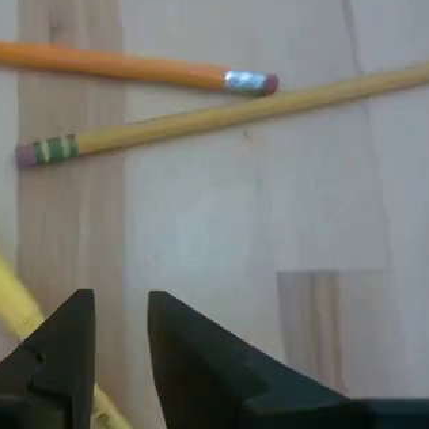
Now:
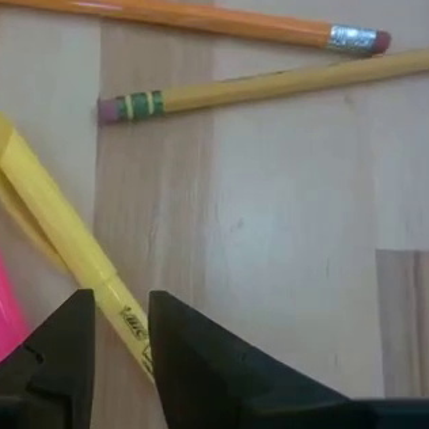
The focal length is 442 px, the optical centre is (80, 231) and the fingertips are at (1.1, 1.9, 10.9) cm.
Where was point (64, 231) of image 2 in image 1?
out of view
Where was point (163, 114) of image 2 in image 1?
[78, 156]
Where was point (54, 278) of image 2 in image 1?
out of view
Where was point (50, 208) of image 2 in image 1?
out of view
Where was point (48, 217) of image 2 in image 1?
out of view
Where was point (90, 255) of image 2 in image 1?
[14, 296]
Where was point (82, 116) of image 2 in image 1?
[1, 160]
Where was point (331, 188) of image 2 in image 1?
[235, 217]
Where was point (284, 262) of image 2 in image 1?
[197, 288]
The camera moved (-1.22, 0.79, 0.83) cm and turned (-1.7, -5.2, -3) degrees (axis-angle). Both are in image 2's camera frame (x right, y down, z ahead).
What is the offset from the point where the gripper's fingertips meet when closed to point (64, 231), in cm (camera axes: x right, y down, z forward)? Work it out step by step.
Same point in image 1: out of view, so can't triangulate
Estimated depth ≈ 13.3 cm
Right of the camera = (x - centre x) × depth / focal length = (64 - 80) × 13.3 / 442 = -0.5 cm
Down from the camera = (y - centre y) × depth / focal length = (231 - 231) × 13.3 / 442 = 0.0 cm
Offset = (right, down, depth) - fingertips = (-0.5, 0.0, 13.3) - (1.1, 1.9, 10.9) = (-1.6, -1.9, 2.4) cm
Would closing now pinch that exact spot? no
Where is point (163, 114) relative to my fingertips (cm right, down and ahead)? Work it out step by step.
Same point in image 1: (78, 156)
Lens distortion: small
Corrected for the turn = (78, 156) rotated by (1.7, 5.2, 3) degrees = (123, 143)
Parallax in x = 123 - 163 = -40 px
Pixels from centre = 123 - 80 = 43 px
Depth = (focal length × move right - pixels from centre × move ahead) / parallax = (442 × (-1.22) - 43 × 0.83) / (-40) = (-539.24 - 35.69) / (-40) = -574.93 / (-40) = 14.4 cm
Right of the camera = (x - centre x) × depth / focal length = (163 - 80) × 14.4 / 442 = 2.7 cm
Down from the camera = (y - centre y) × depth / focal length = (114 - 231) × 14.4 / 442 = -3.8 cm
Offset = (right, down, depth) - fingertips = (2.7, -3.8, 14.4) - (1.1, 1.9, 10.9) = (1.6, -5.7, 3.5) cm
Would closing now pinch that exact spot? no
